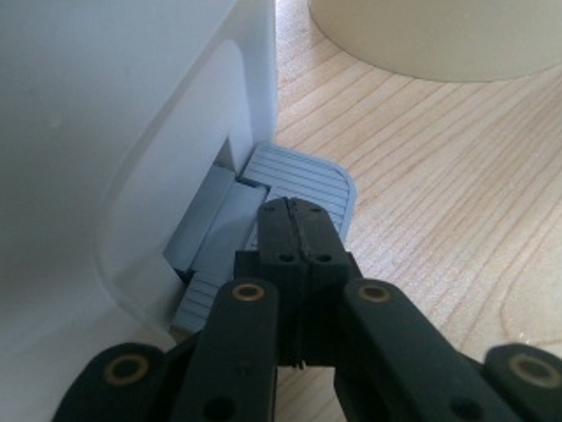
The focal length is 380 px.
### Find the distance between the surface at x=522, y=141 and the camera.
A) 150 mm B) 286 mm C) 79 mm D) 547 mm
A) 150 mm

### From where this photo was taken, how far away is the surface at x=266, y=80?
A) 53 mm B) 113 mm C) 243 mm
B) 113 mm

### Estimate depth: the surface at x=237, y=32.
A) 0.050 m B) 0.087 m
B) 0.087 m

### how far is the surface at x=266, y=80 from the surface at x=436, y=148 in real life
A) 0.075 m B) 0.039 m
A) 0.075 m

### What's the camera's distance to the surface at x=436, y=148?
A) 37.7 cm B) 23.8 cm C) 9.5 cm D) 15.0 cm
D) 15.0 cm

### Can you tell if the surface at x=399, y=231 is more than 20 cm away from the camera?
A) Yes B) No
B) No

